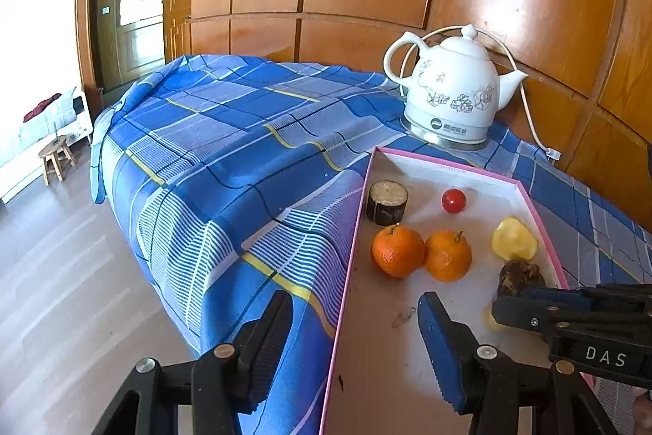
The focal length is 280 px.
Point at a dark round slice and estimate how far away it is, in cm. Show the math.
Position in the image: (387, 196)
Edges: (367, 199), (405, 207)
Span in the image = sqrt((405 - 367)**2 + (207 - 199)**2) = 39 px
Actual span ~ 3.4 cm
Depth = focal length * actual span / span in the image = 280 * 3.4 / 39 = 24.4 cm
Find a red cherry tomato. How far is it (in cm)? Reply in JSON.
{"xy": [453, 198], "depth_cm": 27.0}
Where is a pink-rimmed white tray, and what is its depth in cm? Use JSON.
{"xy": [390, 428], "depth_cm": 13.0}
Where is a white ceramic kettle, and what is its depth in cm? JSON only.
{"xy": [456, 95], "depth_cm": 35.4}
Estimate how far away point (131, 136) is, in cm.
34.9
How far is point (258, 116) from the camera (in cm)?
41.7
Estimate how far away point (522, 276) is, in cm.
19.4
